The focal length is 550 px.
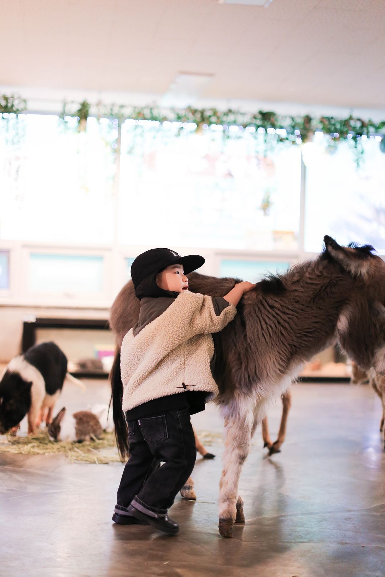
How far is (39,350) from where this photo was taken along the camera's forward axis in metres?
4.25

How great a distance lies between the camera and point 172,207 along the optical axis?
26.0 ft

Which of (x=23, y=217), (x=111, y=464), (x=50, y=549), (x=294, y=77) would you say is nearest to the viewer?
(x=50, y=549)

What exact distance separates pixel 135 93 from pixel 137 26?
2029mm

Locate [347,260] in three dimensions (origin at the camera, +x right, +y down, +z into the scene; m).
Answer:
(0.69, -0.13, 2.46)

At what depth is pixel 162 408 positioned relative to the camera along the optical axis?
7.86ft

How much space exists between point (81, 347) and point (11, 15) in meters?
4.22

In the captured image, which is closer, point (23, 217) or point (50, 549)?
point (50, 549)

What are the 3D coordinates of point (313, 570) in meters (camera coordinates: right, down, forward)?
(0.46, 1.07, 2.11)

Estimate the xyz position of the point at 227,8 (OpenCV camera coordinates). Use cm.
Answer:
(31, -246, 486)

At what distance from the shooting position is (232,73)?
6.44 meters

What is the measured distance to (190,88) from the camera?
22.6ft

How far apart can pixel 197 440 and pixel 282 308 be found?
61.9 inches

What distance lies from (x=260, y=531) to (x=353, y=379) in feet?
8.71

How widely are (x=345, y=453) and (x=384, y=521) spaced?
1.32 m

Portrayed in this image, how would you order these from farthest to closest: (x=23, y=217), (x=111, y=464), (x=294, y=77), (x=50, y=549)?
(x=23, y=217) > (x=294, y=77) > (x=111, y=464) > (x=50, y=549)

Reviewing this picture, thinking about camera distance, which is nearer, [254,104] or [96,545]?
[96,545]

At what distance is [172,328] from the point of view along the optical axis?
7.77 ft

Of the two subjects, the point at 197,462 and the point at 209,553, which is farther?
the point at 197,462

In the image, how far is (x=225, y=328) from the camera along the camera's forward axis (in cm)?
260

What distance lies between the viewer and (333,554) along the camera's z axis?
226 cm

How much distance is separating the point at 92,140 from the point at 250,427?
613cm

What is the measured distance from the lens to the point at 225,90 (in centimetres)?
705
